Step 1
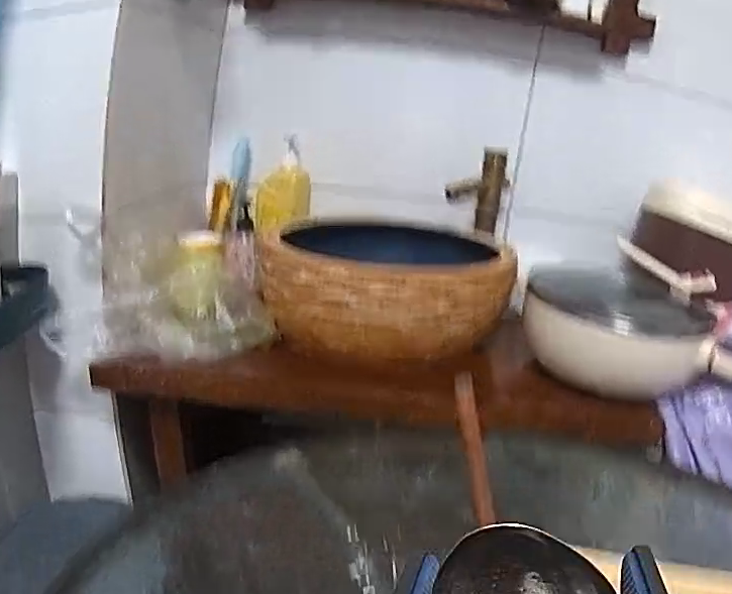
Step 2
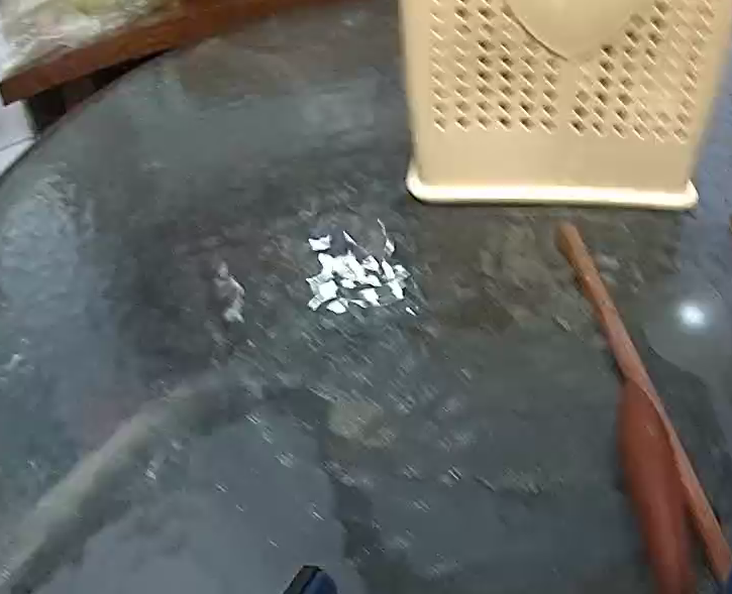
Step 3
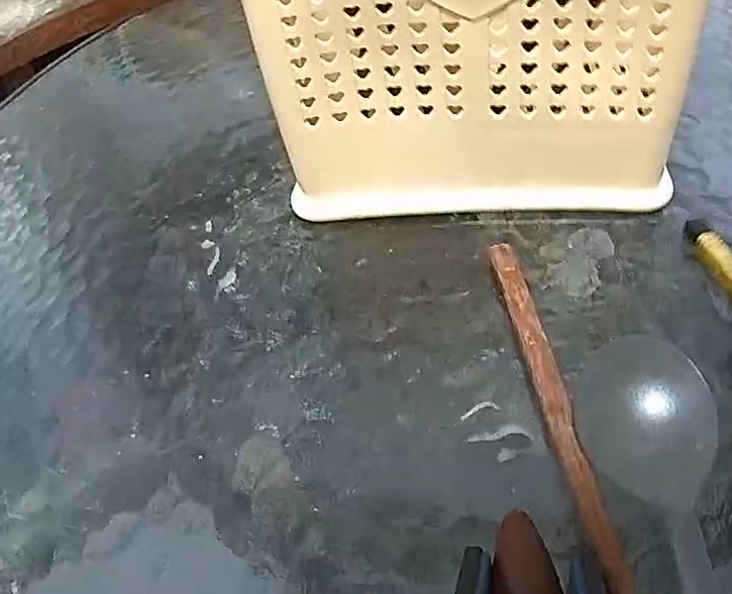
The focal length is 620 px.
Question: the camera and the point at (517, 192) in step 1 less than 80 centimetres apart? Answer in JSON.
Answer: {"value": false}

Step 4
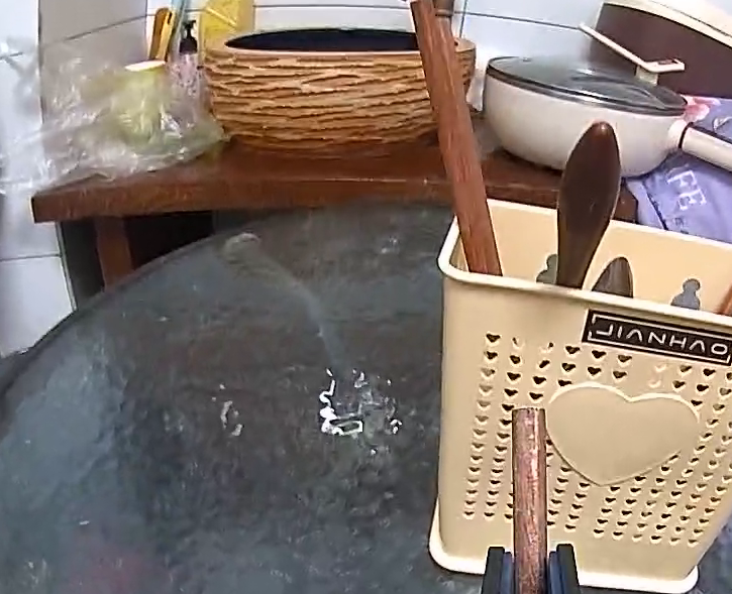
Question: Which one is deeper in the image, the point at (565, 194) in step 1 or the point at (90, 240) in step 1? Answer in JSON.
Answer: {"value": "point at (565, 194) in step 1"}

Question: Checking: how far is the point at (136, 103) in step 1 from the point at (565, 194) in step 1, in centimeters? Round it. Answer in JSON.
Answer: {"value_cm": 78}

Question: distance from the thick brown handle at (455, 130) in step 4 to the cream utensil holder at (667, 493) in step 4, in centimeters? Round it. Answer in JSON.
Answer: {"value_cm": 17}

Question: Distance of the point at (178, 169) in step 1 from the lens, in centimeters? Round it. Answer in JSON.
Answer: {"value_cm": 105}

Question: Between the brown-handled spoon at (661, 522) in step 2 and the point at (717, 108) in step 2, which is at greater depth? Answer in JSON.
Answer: {"value": "point at (717, 108) in step 2"}

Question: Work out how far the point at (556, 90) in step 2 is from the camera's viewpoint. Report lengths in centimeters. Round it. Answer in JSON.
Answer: {"value_cm": 24}

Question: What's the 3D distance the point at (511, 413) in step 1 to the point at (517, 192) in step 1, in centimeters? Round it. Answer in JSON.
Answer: {"value_cm": 54}

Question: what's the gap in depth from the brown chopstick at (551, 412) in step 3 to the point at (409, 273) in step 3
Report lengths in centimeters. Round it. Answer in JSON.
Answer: {"value_cm": 5}

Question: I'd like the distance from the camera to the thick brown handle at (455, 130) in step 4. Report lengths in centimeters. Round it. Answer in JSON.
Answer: {"value_cm": 21}

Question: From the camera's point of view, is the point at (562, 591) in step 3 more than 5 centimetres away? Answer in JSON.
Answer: {"value": true}

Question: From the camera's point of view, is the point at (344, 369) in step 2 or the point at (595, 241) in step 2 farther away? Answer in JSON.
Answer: {"value": "point at (595, 241) in step 2"}

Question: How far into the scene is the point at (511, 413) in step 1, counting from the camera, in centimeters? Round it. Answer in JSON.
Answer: {"value_cm": 75}

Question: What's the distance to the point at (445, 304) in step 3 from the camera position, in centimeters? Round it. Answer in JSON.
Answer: {"value_cm": 18}

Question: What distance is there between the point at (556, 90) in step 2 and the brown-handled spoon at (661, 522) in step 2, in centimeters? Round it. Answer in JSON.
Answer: {"value_cm": 17}

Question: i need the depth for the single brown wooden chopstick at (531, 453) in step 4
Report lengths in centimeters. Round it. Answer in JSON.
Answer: {"value_cm": 13}

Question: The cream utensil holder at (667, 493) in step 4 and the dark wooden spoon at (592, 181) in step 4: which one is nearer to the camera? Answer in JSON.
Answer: {"value": "dark wooden spoon"}

